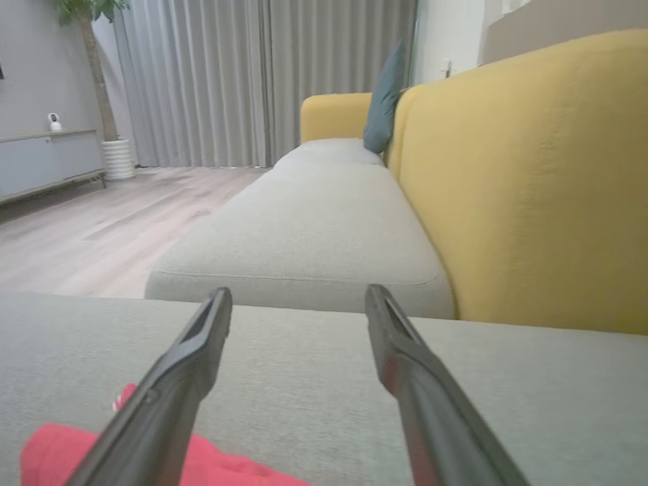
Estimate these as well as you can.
Question: Camera-to-pixel (640, 247) range (centimetres)? Return JSON.
Answer: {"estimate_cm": 42.2}

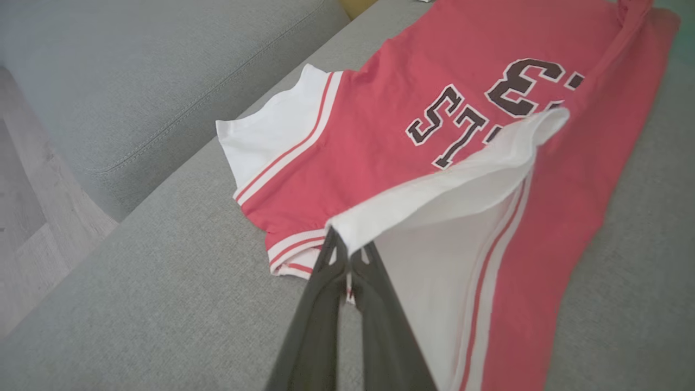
Question: Camera-to-pixel (259, 244) range (centimetres)? Return JSON.
Answer: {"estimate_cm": 20.4}

